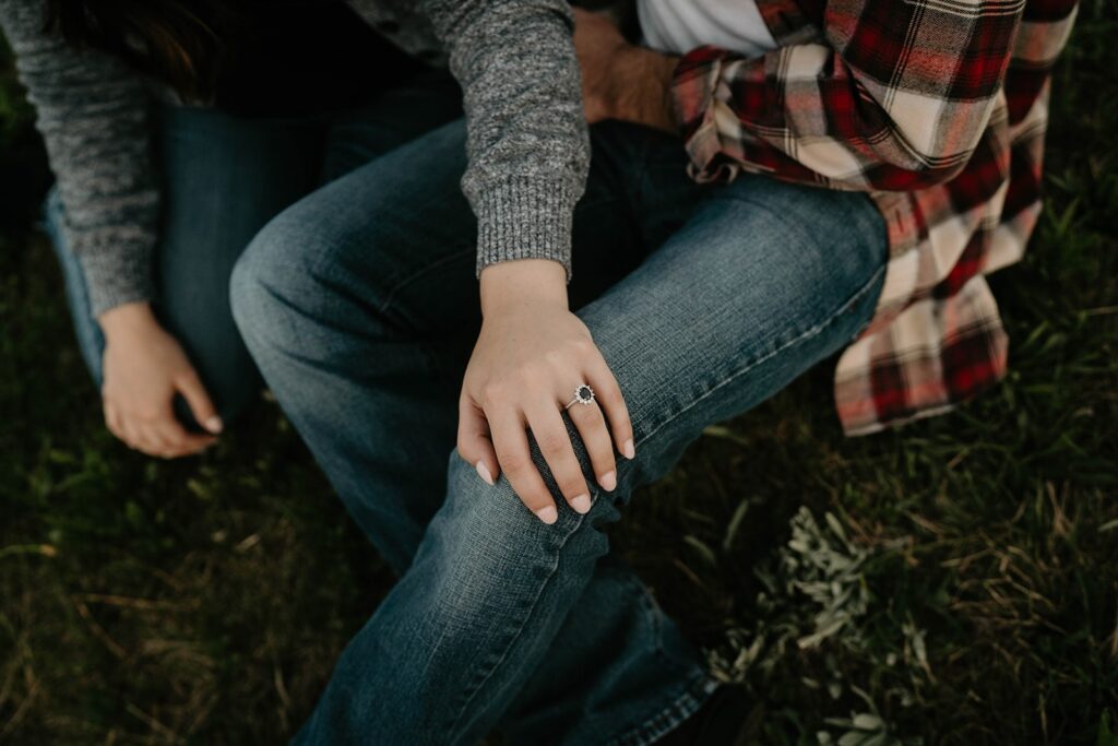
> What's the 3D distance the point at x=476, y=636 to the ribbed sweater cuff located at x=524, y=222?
30.9 centimeters
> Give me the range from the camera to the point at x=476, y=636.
88.7 centimeters
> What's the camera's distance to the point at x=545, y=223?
87.0 centimeters
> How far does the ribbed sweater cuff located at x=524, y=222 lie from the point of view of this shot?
86.7 centimeters
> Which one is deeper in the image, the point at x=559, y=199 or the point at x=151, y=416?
the point at x=151, y=416
